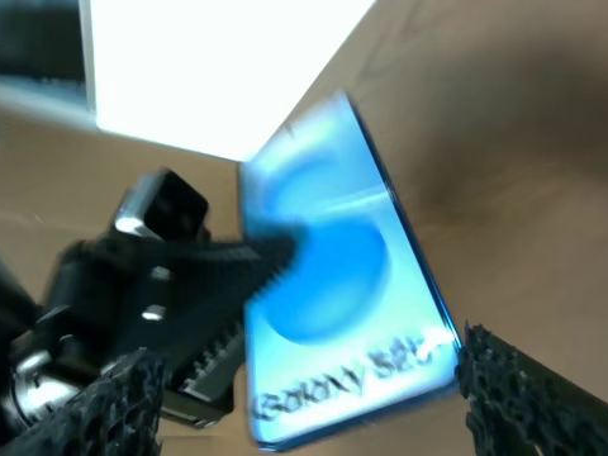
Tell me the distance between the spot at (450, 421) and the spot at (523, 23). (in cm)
roughly 30.0 cm

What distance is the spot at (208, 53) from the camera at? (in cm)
roughly 64.0 cm

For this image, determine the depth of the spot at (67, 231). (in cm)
roughly 78.9 cm

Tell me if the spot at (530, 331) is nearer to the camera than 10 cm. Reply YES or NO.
NO

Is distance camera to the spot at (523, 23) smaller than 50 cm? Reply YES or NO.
YES

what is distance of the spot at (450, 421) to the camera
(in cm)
roughly 30.2 cm

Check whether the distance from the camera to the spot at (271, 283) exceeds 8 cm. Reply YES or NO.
YES

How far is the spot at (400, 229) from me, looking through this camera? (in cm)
roughly 15.5 cm

